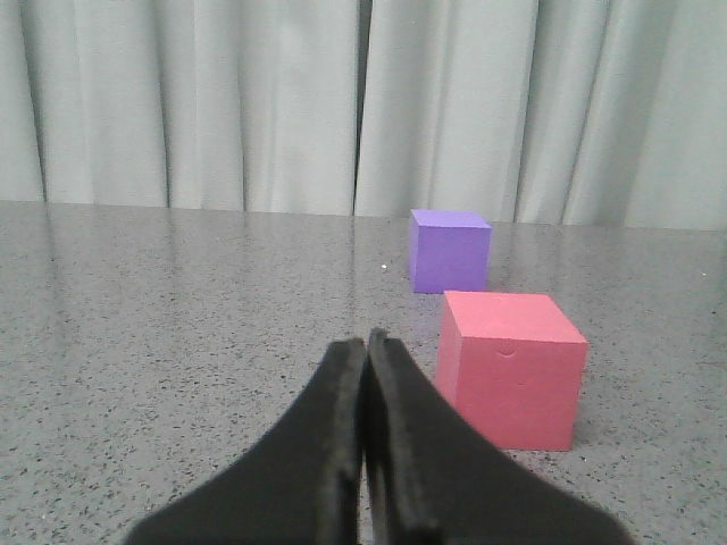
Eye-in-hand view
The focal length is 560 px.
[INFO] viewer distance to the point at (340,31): 66.4 cm
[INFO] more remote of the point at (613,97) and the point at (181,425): the point at (613,97)
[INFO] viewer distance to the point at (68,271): 49.1 cm
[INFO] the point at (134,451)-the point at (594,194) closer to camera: the point at (134,451)
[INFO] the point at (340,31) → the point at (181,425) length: 51.8 cm
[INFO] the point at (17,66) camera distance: 66.8 cm
